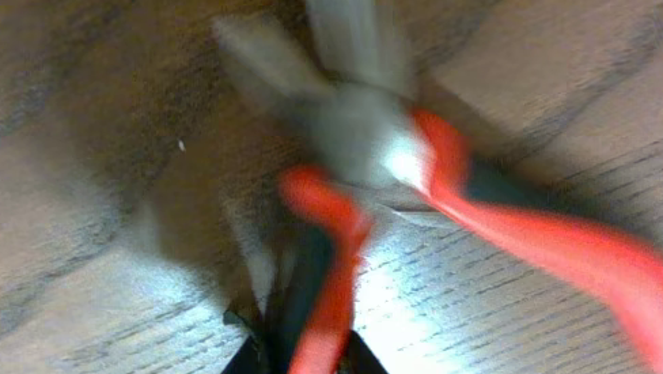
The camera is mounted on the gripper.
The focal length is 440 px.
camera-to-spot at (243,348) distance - 0.081 meters
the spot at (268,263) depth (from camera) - 0.083 meters
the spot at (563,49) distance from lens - 0.071 meters
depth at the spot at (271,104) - 0.069 meters
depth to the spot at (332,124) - 0.072 meters
